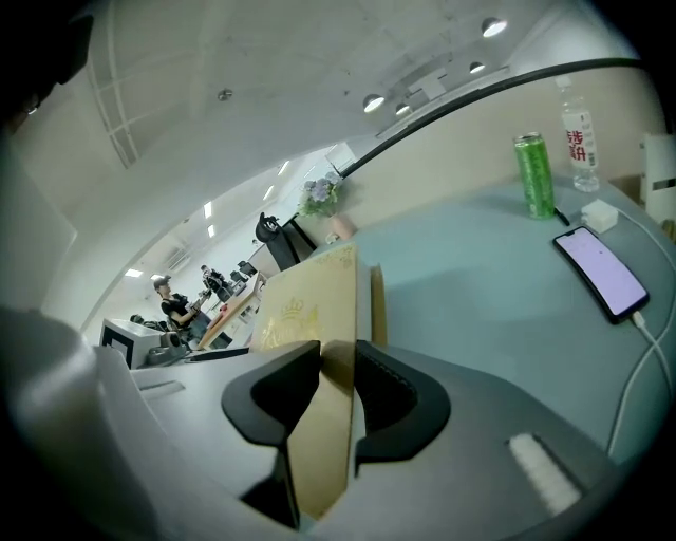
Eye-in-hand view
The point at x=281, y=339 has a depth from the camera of 133 mm.
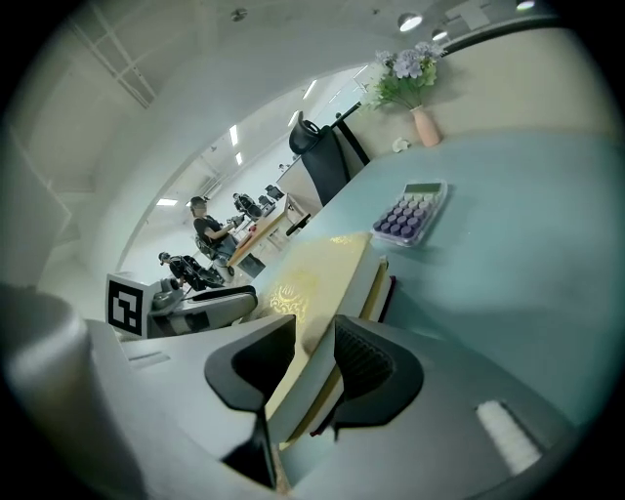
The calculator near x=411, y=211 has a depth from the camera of 206 mm.
